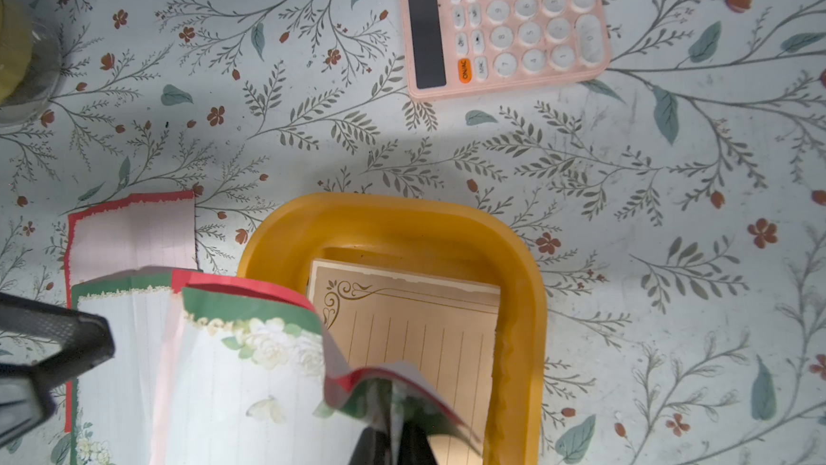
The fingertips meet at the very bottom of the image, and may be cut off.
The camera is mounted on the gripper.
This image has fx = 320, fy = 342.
- Which is closer to the end-of-arm tool, the pink calculator at 491,37 or the stationery paper at 417,320?
= stationery paper
